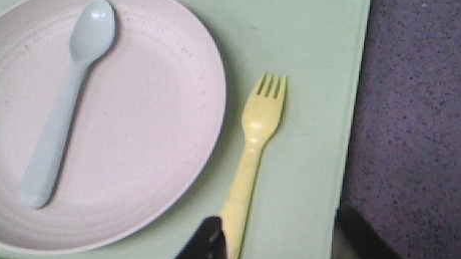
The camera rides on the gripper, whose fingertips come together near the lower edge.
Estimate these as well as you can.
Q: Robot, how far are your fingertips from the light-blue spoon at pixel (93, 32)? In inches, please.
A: 12.0 in
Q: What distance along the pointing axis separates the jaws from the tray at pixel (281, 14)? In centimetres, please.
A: 28.3 cm
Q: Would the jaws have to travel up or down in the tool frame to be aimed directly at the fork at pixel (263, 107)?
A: Down
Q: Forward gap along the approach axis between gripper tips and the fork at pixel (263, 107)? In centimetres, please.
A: 22.4 cm
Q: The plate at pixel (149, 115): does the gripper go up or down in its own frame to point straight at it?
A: Down
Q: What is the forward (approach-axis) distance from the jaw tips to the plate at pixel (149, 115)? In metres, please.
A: 0.229 m
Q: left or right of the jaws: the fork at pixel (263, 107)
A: Left
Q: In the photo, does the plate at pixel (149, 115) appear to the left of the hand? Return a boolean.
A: True
